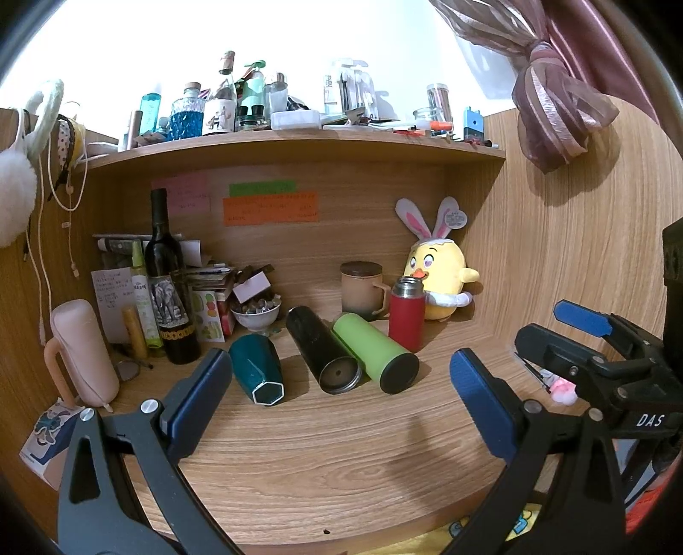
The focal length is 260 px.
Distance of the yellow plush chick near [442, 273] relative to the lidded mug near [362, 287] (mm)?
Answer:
168 mm
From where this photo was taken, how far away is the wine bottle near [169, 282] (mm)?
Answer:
346 mm
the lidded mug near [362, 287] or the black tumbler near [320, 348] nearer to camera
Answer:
the black tumbler
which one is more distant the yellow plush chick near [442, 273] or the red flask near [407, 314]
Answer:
the yellow plush chick
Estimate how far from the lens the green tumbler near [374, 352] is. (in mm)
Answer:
351 mm
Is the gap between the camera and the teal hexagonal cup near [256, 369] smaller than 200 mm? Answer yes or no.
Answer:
no
